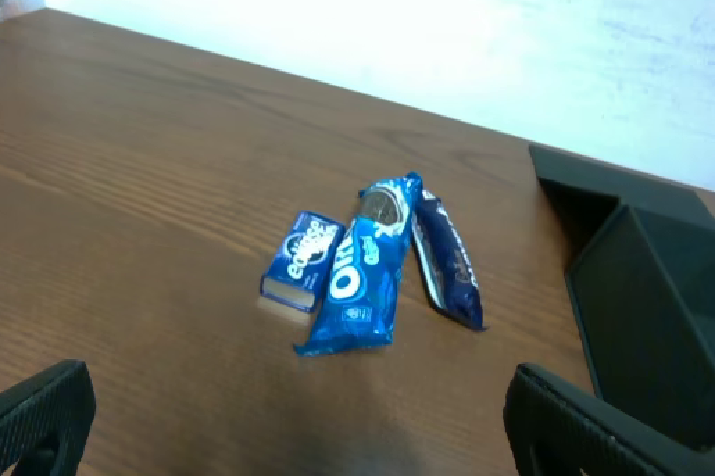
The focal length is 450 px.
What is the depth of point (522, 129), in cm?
60.6
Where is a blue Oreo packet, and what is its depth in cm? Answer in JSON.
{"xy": [356, 317], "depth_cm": 26.4}
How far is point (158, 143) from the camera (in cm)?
42.8
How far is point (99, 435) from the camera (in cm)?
22.3
